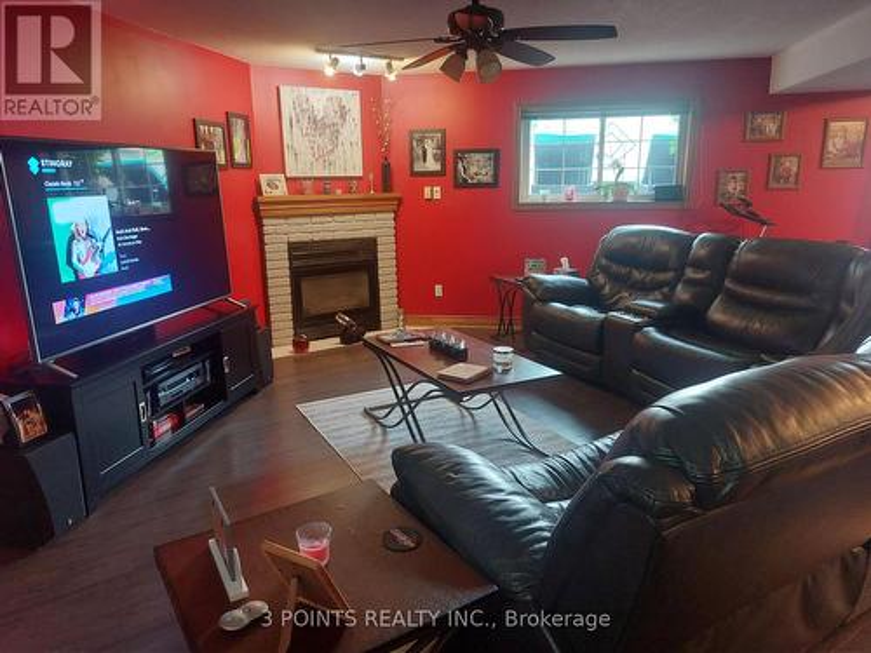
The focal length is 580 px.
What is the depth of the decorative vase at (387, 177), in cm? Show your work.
Edges: (386, 156), (387, 192)
Physical span ≈ 33.1 cm
Apparent span = √((387 − 386)² + (192 − 156)²) = 36 px
Distance = focal length × physical span ÷ apparent span = 580 × 33.1 ÷ 36 = 533.3 cm
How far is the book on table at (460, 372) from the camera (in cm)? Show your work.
Edges: (436, 373), (489, 373)
Physical span ≈ 24.5 cm
Apparent span = 489 − 436 = 53 px
Distance = focal length × physical span ÷ apparent span = 580 × 24.5 ÷ 53 = 268.1 cm
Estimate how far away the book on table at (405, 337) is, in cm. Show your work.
Edges: (376, 339), (429, 336)
Physical span ≈ 30.2 cm
Apparent span = √((429 − 376)² + (339 − 336)²) = 53 px
Distance = focal length × physical span ÷ apparent span = 580 × 30.2 ÷ 53 = 330.5 cm
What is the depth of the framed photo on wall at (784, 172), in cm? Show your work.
Edges: (784, 154), (784, 190)
Physical span ≈ 32.7 cm
Apparent span = 190 − 154 = 36 px
Distance = focal length × physical span ÷ apparent span = 580 × 32.7 ÷ 36 = 526.8 cm
